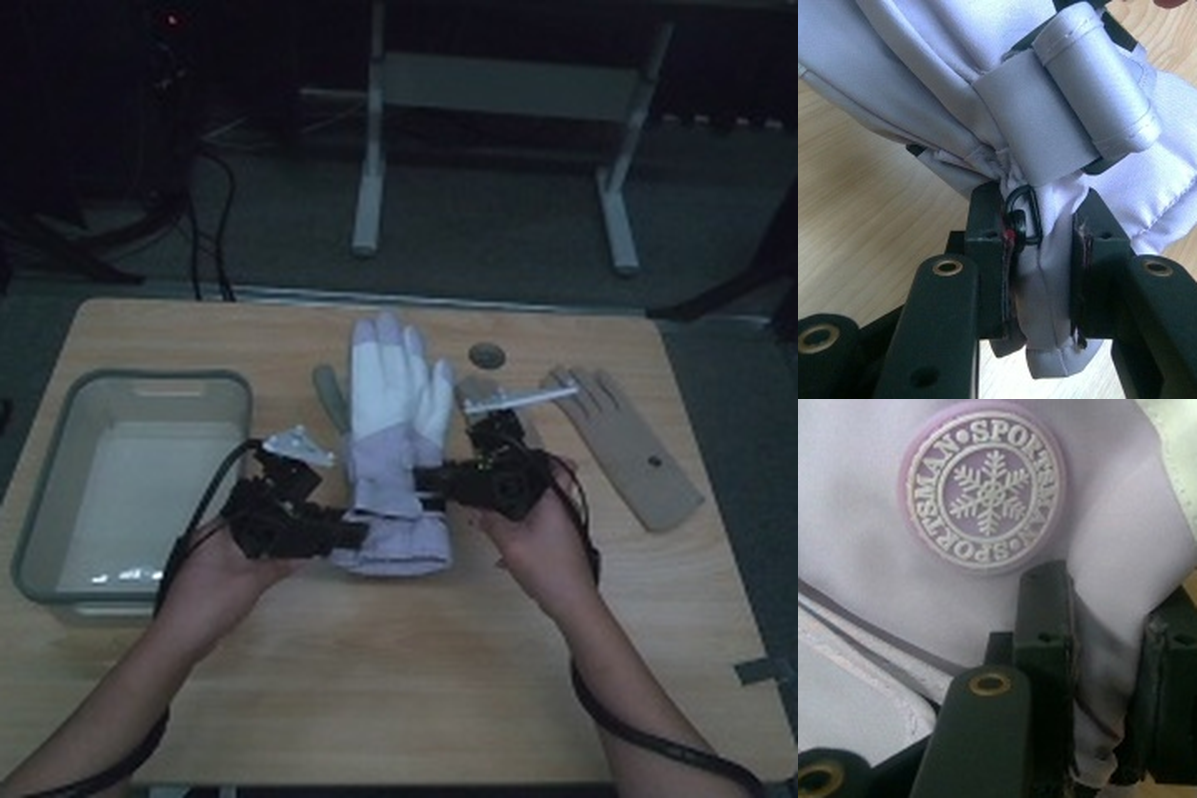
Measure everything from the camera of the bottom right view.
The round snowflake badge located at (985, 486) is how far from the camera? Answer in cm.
8.6 cm

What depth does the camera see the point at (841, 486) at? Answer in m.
0.091 m

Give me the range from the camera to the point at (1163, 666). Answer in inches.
3.0 in

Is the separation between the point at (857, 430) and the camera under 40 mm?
no

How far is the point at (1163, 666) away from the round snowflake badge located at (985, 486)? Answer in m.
0.041 m

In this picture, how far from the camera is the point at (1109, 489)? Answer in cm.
8.4 cm

